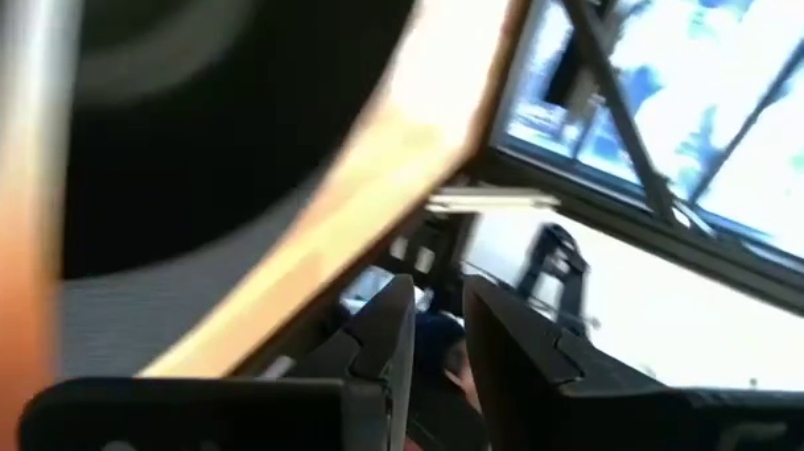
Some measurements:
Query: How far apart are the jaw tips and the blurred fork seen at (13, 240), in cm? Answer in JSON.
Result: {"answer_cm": 10.7}
